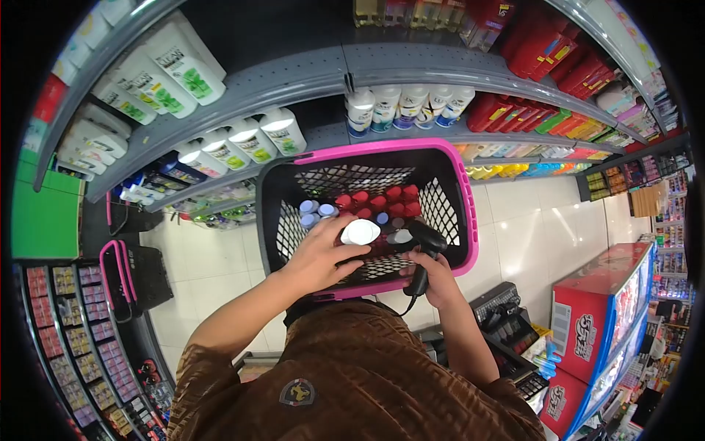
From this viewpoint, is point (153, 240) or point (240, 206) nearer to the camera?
point (240, 206)

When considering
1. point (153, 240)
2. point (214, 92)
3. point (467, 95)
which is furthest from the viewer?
point (153, 240)

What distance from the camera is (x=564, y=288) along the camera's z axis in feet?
4.40

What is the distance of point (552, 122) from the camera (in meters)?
0.56

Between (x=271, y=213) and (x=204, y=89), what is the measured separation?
378 millimetres

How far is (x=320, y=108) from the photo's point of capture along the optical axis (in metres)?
0.62

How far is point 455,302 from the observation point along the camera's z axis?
15.26 inches

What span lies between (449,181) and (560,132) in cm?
73.2

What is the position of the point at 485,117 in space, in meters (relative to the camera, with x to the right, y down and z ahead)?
(0.415, -0.373, 0.573)

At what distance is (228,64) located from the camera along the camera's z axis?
0.33m

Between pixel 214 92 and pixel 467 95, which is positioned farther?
pixel 467 95

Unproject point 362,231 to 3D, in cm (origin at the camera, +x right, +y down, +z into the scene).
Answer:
(0.9, -0.3, 39.4)

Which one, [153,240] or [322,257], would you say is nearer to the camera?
[322,257]

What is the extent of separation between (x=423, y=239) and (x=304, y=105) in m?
0.53

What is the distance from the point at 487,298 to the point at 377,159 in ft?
4.39

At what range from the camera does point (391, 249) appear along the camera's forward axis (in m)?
0.96

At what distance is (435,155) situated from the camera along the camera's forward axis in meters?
0.63

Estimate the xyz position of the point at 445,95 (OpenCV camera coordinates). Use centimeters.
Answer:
(24.1, -37.3, 49.3)

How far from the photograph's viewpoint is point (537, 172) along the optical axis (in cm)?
121.8

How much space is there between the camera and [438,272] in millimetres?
397

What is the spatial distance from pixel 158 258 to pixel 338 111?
1831mm

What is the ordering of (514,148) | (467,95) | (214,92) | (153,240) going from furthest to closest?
(153,240) → (514,148) → (467,95) → (214,92)

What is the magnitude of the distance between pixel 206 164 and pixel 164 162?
0.459 feet
